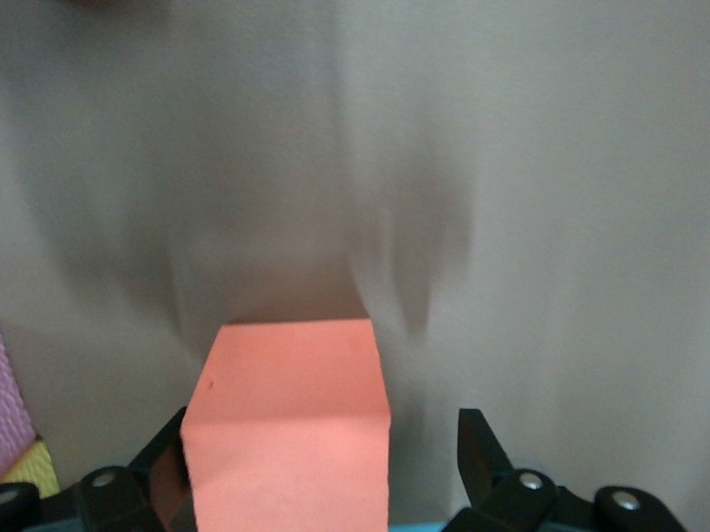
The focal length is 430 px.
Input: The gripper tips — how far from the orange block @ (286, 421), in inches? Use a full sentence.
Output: The Euclidean distance from the gripper fingertips to the orange block @ (286, 421) is 1.9 in.
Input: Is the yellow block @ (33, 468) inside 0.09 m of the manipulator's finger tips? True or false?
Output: false
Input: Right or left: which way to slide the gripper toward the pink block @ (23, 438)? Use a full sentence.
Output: Horizontally, the pink block @ (23, 438) is offset from the gripper to the left.
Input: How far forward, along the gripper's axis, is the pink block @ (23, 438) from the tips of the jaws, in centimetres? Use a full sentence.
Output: Along the gripper's pointing direction, the pink block @ (23, 438) lies ahead of the fingertips by 1.7 cm.
